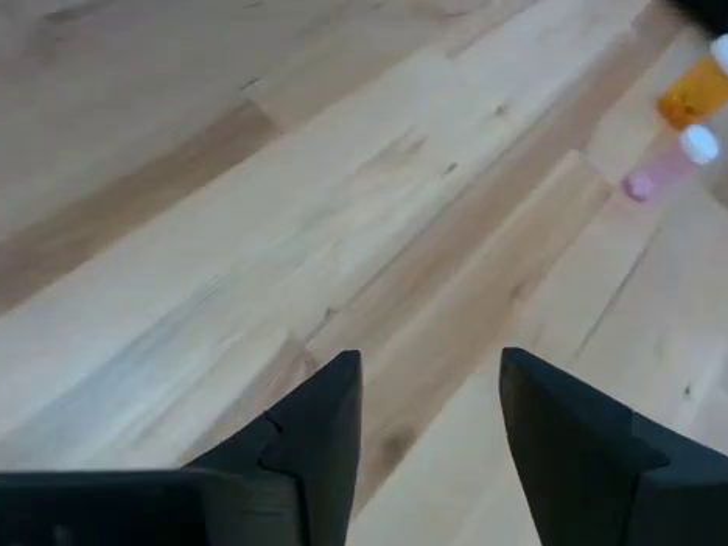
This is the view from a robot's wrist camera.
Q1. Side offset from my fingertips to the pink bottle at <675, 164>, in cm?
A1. For the pink bottle at <675, 164>: 19.2 centimeters to the right.

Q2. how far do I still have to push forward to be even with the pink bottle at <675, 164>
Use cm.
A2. Something like 26.0 centimeters.

